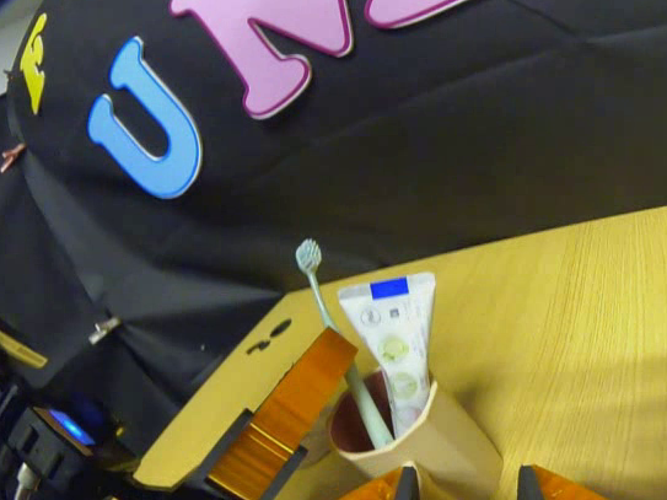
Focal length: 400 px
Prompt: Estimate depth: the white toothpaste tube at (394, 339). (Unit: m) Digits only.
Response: 0.197

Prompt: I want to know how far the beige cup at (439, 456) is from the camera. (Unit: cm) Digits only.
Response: 17.0

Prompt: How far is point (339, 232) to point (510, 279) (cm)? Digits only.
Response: 29.7

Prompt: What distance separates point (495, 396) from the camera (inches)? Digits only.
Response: 10.4

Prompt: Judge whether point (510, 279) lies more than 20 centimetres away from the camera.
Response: Yes

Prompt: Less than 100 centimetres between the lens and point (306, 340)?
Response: Yes

